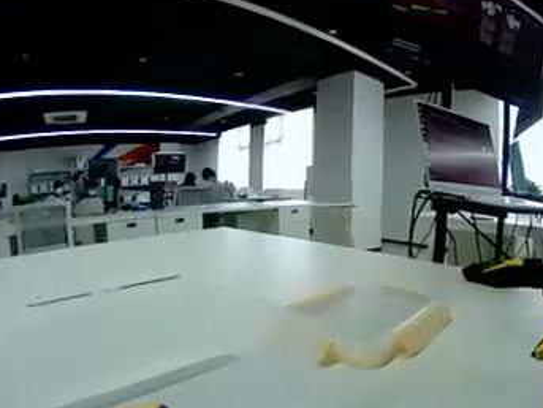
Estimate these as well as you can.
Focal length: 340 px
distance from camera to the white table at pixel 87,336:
33.0 centimetres
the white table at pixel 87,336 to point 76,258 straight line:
54.0 centimetres
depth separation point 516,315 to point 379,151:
419.4 centimetres
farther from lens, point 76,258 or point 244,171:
point 244,171
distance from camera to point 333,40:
331.8 centimetres
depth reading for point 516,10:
69.2 centimetres
